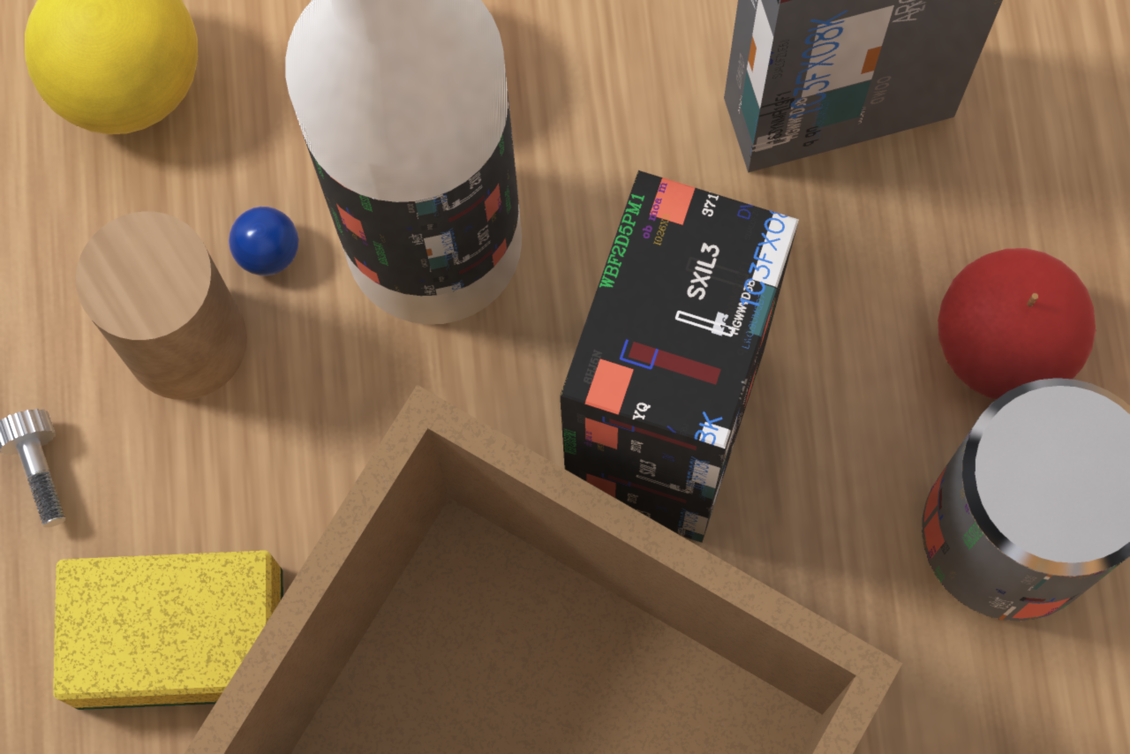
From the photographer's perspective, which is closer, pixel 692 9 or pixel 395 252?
pixel 395 252

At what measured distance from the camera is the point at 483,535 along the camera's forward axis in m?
0.887

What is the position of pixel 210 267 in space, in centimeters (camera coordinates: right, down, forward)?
(-13.7, -4.2, 83.0)

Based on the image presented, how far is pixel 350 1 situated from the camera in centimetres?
66.8

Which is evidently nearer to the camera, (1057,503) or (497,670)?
(1057,503)

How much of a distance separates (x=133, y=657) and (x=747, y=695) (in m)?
0.244

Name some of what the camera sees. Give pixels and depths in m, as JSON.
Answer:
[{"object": "ball", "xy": [111, 60], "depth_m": 0.878}, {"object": "can", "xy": [1033, 501], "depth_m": 0.779}]

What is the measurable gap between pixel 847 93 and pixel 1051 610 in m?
0.223

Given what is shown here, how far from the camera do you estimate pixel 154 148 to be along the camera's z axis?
93.8cm

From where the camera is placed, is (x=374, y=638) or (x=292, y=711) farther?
(x=374, y=638)

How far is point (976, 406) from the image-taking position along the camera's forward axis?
0.902 m

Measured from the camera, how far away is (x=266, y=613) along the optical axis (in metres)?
0.846

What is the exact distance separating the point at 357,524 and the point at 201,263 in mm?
131

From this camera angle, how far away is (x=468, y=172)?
2.516ft

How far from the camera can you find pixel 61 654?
2.766 feet

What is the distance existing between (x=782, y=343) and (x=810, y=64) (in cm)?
13.3

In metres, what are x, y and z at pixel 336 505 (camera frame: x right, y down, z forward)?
(-0.095, 0.053, 0.894)

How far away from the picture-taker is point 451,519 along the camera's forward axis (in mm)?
889
